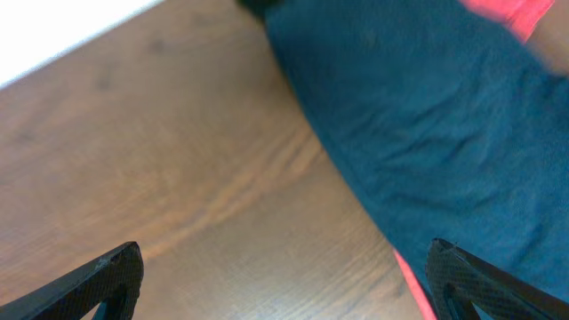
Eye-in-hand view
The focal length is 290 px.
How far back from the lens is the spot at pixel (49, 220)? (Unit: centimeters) 38.0 centimeters or so.
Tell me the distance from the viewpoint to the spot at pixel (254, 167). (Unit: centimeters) It's about 37.2 centimeters away.
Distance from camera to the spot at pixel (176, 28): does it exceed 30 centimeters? yes
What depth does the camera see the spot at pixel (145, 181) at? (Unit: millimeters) Roughly 381 millimeters from the viewpoint.
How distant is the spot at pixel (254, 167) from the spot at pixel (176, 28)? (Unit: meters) Roughly 0.247 meters.
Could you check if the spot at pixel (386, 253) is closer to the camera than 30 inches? yes
